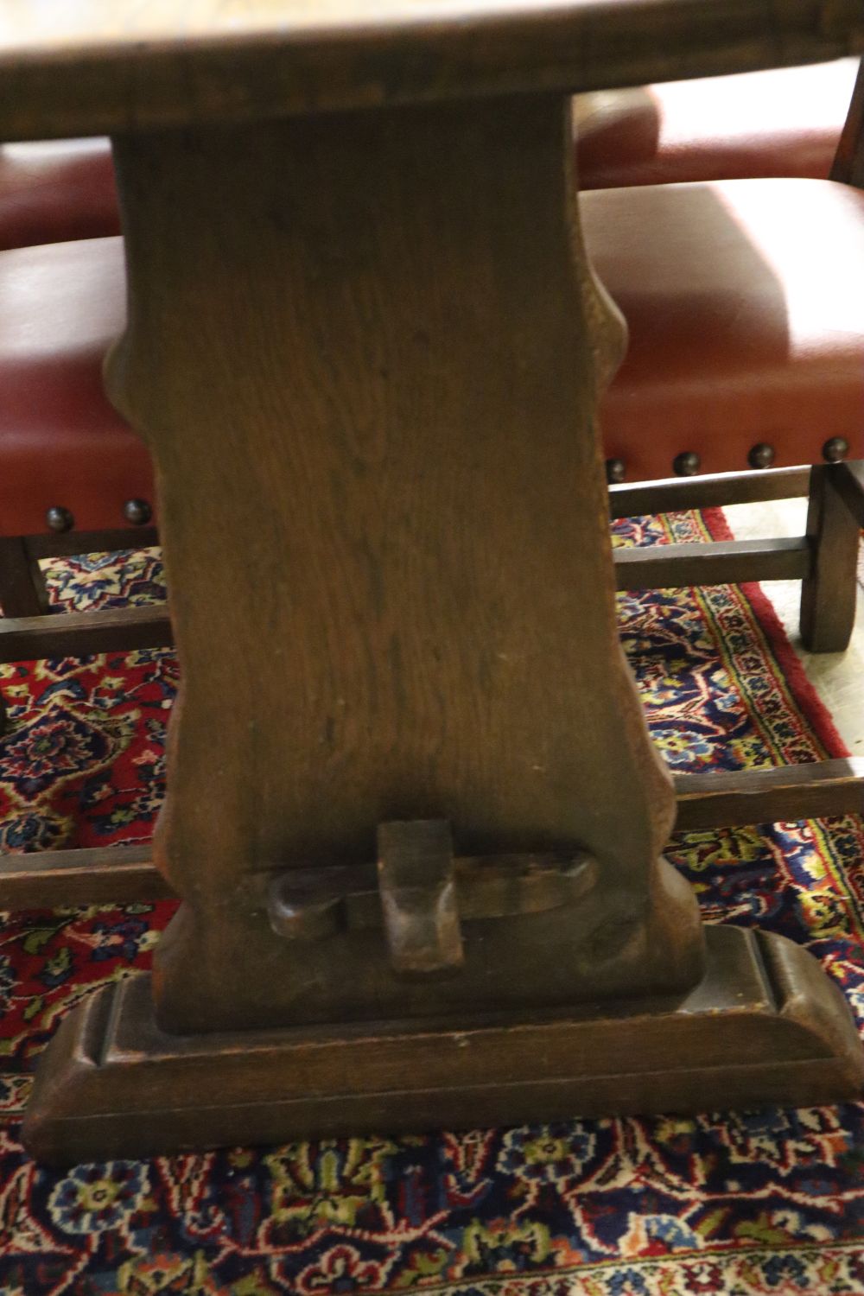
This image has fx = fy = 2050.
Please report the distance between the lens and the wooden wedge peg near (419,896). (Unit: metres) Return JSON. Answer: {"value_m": 1.33}
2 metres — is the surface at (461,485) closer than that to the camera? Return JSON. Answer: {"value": true}
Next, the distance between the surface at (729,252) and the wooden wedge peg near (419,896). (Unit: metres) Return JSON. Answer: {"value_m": 0.55}
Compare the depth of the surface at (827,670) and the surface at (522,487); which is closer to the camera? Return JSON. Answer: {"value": "surface at (522,487)"}
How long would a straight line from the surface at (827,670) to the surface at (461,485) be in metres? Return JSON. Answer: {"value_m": 0.81}
